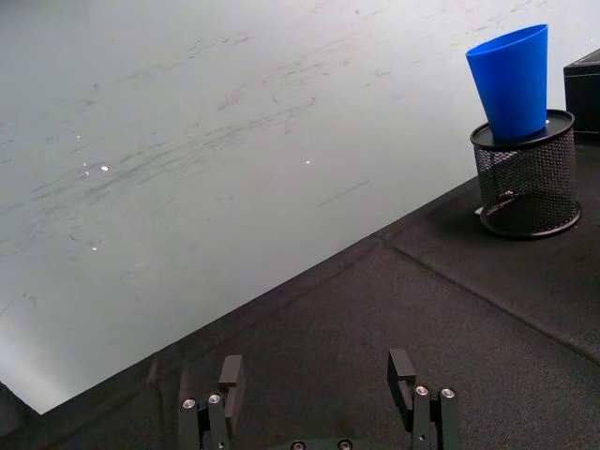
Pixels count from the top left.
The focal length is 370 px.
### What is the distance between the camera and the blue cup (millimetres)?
300

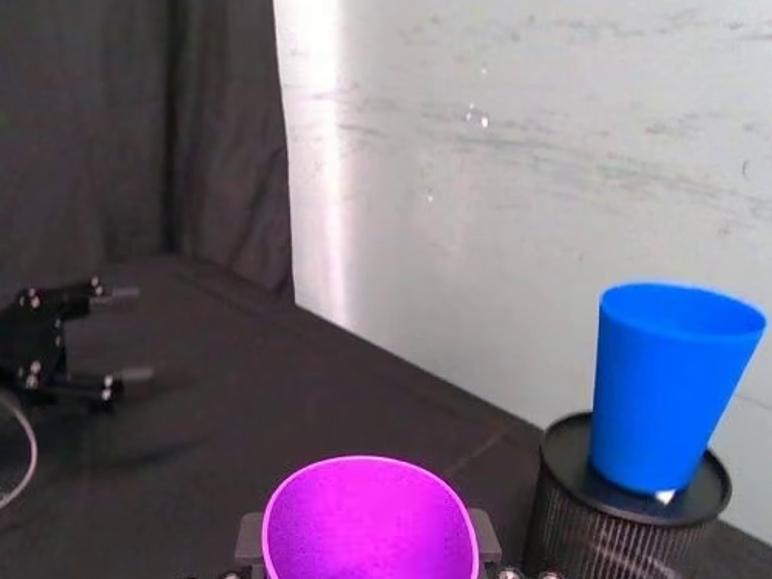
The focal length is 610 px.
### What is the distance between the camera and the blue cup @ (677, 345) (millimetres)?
234

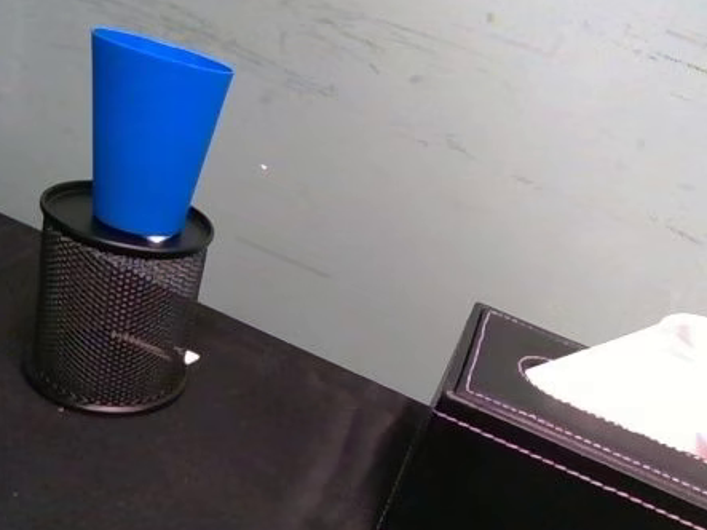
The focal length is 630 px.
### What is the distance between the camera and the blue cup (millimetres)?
263

